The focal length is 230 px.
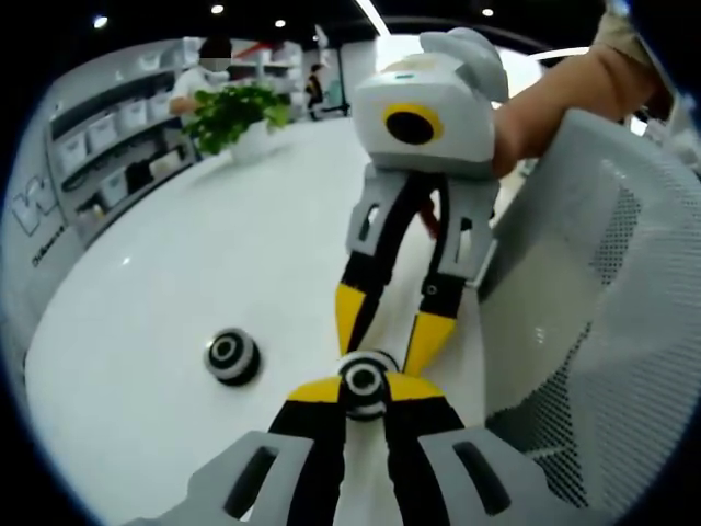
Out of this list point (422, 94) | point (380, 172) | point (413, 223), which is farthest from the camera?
point (413, 223)

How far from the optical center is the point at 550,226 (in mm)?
149

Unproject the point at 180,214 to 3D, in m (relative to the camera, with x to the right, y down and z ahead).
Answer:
(-0.399, -0.123, 0.403)

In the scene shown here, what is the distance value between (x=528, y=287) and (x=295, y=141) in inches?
36.49

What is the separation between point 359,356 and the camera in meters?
0.134

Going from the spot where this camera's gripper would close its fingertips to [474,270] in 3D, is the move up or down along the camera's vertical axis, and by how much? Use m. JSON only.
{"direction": "up", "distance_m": 0.058}

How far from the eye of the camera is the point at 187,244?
29.4cm

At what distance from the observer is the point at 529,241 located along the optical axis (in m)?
0.170

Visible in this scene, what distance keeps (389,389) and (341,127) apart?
3.912 feet

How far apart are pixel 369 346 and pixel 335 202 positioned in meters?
0.236

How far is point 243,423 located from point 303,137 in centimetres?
102.3

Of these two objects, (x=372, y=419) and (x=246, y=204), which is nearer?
(x=372, y=419)

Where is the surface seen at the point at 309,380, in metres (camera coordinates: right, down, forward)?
(-0.032, 0.075, 0.142)

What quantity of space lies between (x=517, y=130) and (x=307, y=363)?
0.237 m

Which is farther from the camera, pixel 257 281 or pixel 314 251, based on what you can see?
pixel 314 251

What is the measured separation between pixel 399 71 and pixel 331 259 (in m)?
0.183

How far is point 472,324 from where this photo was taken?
164 mm

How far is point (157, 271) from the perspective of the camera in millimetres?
252

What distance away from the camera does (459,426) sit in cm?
6.2

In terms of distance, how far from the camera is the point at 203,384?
0.136 metres

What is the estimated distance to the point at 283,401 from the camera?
5.15 inches

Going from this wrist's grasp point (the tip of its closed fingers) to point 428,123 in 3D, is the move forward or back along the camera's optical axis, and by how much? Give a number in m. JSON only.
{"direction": "back", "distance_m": 0.030}

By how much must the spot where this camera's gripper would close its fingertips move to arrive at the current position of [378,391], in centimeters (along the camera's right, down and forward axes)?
(0.8, 1.0, 0.1)

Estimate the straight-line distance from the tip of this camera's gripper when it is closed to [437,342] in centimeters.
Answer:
4.4

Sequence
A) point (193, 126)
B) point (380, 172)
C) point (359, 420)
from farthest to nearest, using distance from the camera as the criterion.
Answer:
point (193, 126) > point (380, 172) > point (359, 420)

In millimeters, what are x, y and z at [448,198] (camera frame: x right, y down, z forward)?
(52, -40, 121)

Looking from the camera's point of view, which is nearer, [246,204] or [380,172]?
[380,172]
